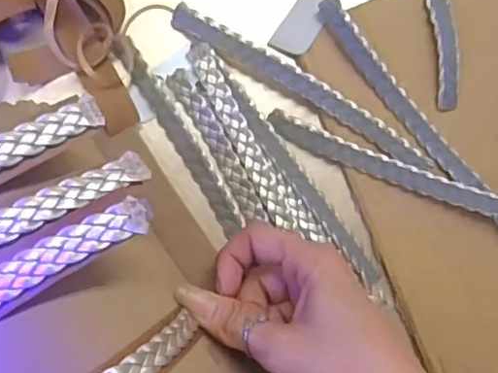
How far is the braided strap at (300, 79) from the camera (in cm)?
34.4
